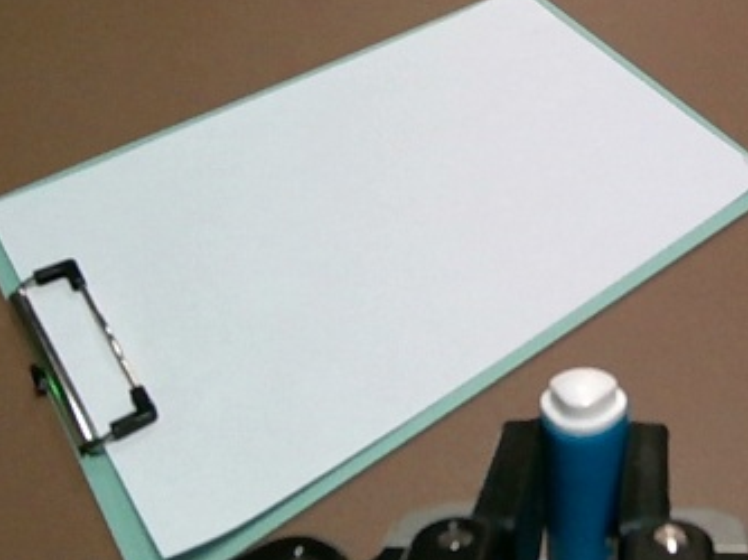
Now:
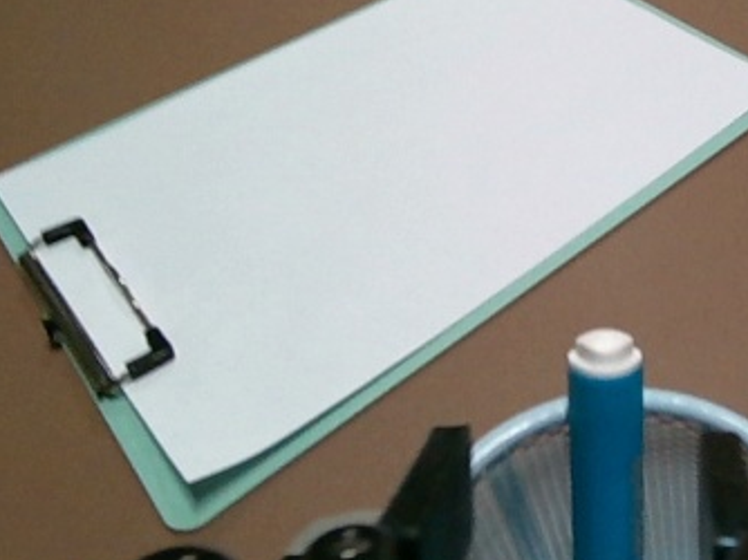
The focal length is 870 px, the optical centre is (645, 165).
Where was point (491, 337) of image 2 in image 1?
[465, 423]
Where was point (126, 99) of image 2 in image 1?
[124, 128]
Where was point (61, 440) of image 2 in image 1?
[42, 495]
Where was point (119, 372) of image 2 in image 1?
[103, 431]
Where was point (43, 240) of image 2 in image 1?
[35, 280]
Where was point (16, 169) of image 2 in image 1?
[11, 196]
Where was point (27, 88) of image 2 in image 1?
[26, 105]
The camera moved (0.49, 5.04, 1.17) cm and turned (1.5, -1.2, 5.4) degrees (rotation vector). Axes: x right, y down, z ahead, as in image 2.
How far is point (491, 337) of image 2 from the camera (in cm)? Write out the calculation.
Match in image 1: (465, 423)
Lens distortion: small
Without the rotation = (465, 423) rotated by (-1.5, 1.2, -5.4) degrees = (509, 462)
Parallax in y = 462 - 337 = 125 px
Pixels from centre = 462 - 165 = 297 px
Depth = (focal length * move down - pixels from centre * move ahead) / parallax = (870 * 5.04 - 297 * 1.17) / 125 = (4384.8 - 347.49) / 125 = 4037.31 / 125 = 32.3 cm
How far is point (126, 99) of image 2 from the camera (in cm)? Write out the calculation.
Match in image 1: (124, 128)
Lens distortion: small
Without the rotation = (124, 128) rotated by (-1.5, 1.2, -5.4) degrees = (148, 199)
Parallax in y = 199 - 99 = 100 px
Pixels from centre = 199 - 165 = 34 px
Depth = (focal length * move down - pixels from centre * move ahead) / parallax = (870 * 5.04 - 34 * 1.17) / 100 = (4384.8 - 39.78) / 100 = 4345.02 / 100 = 43.5 cm
